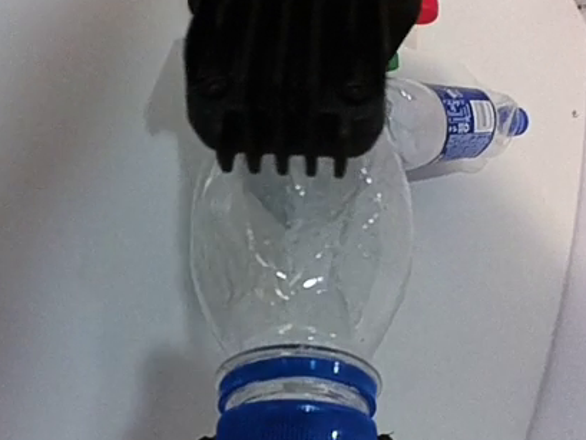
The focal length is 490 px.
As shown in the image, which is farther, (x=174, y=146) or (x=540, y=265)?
(x=540, y=265)

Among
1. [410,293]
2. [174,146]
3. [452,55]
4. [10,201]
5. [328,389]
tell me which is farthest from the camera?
[452,55]

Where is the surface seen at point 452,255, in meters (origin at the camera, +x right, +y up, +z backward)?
(0.142, -0.032, -0.422)

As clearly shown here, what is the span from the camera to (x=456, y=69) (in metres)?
0.430

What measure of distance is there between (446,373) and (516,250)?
0.565 feet

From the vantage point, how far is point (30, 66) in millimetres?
208

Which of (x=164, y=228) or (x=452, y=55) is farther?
(x=452, y=55)

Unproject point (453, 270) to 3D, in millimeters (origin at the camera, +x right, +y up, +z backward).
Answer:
(144, -45, -424)

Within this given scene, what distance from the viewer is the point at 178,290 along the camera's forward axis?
0.855ft

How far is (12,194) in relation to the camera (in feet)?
0.673

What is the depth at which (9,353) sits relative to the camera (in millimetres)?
203

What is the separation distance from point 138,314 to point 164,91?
0.121 m

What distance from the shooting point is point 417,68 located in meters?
0.391

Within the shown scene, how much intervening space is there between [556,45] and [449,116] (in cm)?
43.7

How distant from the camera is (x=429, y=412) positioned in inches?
16.00

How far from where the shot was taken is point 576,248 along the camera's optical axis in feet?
2.019

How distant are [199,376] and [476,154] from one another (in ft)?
0.884

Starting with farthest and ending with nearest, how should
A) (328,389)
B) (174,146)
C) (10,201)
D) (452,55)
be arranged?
(452,55) > (174,146) > (10,201) > (328,389)

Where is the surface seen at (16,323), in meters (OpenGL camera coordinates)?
(-0.132, -0.050, -0.206)

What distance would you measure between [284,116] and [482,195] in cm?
42.5

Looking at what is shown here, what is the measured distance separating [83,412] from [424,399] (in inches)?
11.44

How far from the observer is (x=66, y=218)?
0.730ft

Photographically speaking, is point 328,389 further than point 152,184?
No
